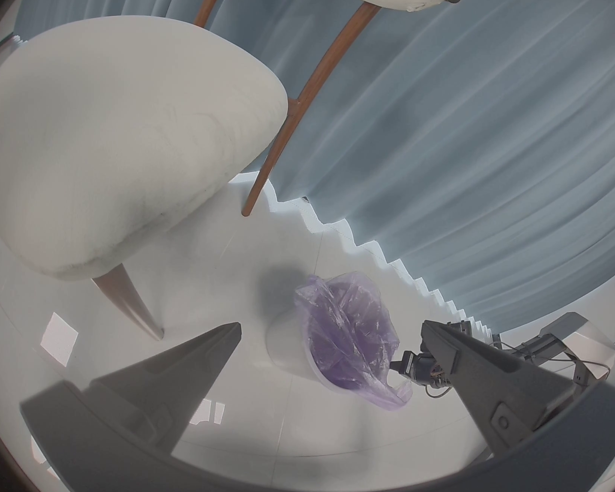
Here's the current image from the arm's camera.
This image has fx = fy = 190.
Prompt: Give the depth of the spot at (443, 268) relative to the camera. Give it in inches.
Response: 34.9

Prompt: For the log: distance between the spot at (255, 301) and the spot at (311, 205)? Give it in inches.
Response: 19.0

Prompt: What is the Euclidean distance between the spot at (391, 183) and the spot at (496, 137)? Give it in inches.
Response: 14.7

